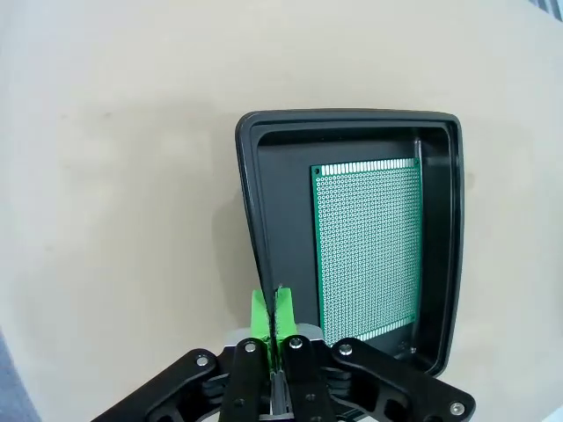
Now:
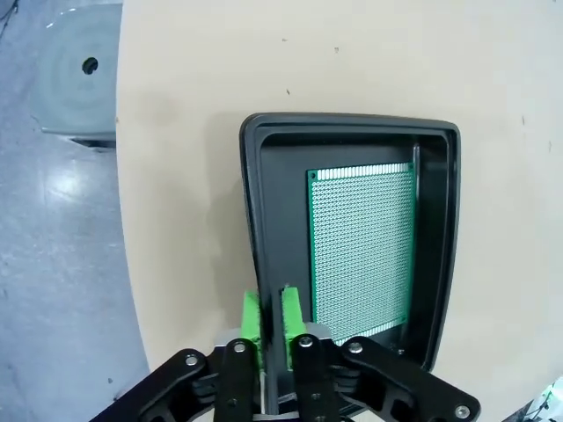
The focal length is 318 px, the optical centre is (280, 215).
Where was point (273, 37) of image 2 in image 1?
[56, 114]
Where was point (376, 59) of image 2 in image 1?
[155, 113]
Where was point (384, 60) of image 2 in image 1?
[165, 112]
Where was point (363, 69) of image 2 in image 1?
[138, 128]
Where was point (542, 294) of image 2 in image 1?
[471, 364]
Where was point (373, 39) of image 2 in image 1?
[152, 90]
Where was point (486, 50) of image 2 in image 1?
[340, 64]
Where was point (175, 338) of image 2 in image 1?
[27, 366]
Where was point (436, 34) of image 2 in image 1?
[247, 61]
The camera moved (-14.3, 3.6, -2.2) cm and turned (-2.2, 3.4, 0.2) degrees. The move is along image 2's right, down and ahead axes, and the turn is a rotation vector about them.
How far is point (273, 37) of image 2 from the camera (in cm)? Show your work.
Match in image 1: (56, 114)
Lens distortion: too large to triangulate
Depth ~ 16.5 cm
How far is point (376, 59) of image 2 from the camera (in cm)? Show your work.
Match in image 1: (155, 113)
Lens distortion: too large to triangulate
Depth ~ 18.0 cm
